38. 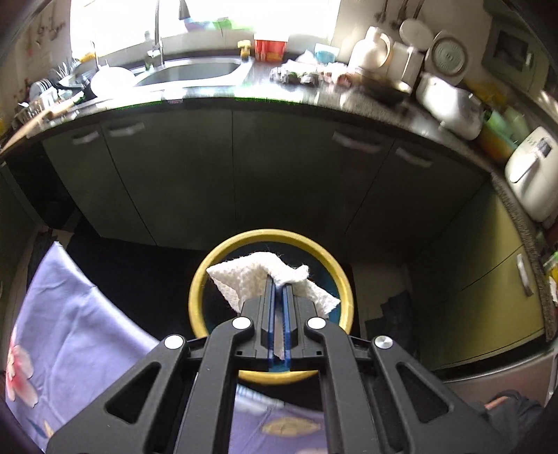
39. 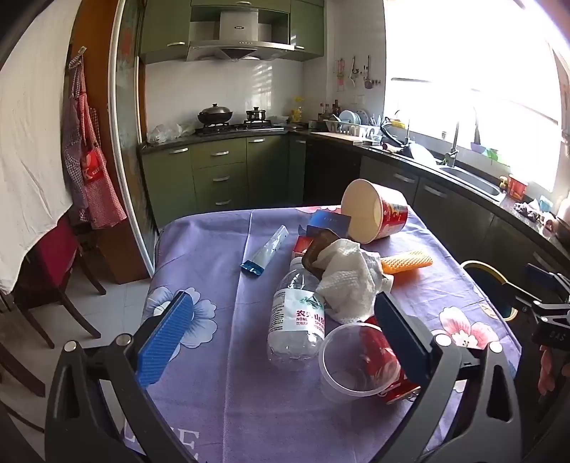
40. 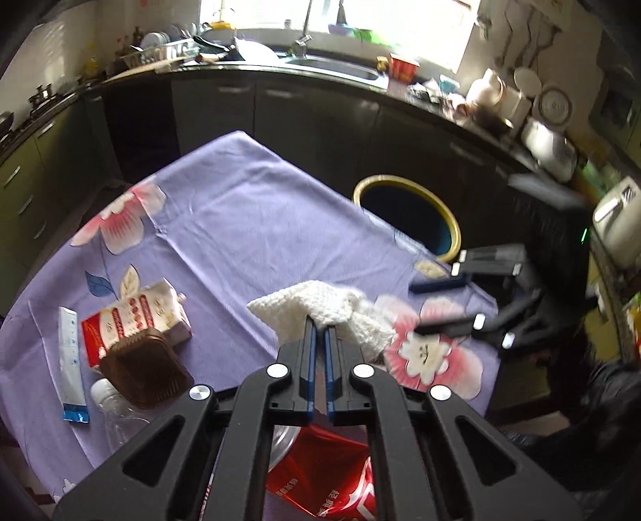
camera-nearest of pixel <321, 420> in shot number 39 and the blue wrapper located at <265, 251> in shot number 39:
Pixel <321, 420> in shot number 39
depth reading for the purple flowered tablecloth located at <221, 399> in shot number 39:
19.3 centimeters
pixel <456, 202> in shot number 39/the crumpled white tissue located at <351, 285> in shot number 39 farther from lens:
Pixel <456, 202> in shot number 39
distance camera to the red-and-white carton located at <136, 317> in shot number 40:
17.9 centimeters
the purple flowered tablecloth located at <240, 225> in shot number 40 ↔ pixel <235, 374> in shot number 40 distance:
18.3 centimeters
